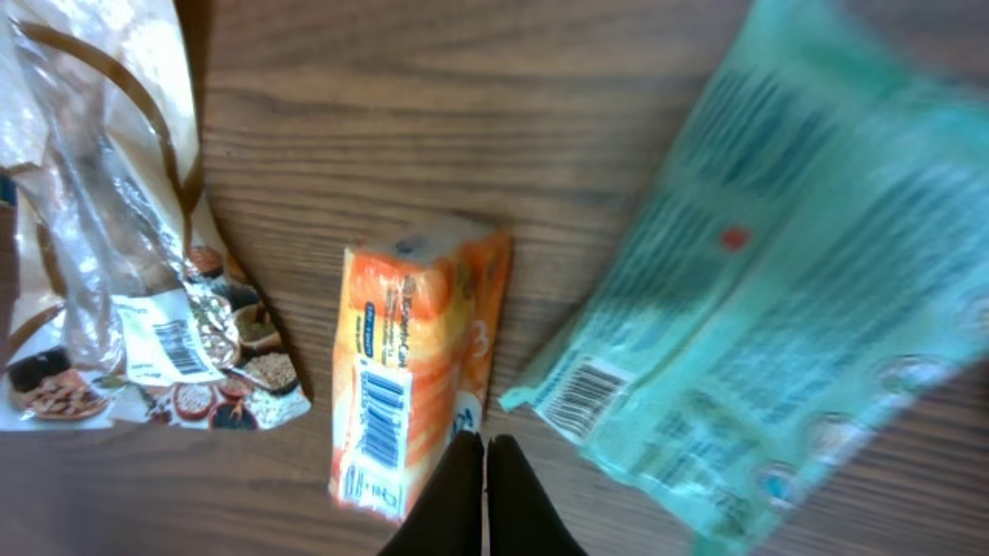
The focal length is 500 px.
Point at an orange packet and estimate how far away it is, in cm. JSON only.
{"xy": [427, 277], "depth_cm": 11.2}
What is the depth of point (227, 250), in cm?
20.0
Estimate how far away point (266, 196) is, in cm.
19.0
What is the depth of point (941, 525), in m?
0.127
